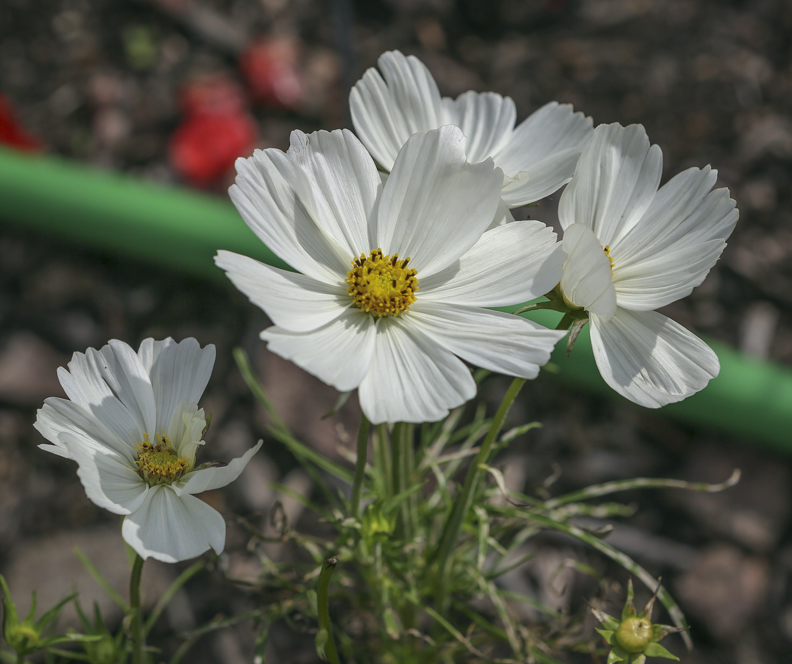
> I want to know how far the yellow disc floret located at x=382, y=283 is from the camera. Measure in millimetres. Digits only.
229
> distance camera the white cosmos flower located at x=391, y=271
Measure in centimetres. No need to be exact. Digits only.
23
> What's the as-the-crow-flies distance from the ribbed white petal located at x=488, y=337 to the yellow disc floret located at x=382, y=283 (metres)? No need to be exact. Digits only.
0.03
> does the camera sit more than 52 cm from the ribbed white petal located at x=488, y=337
Nope
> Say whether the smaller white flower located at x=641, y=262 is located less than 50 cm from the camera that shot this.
Yep
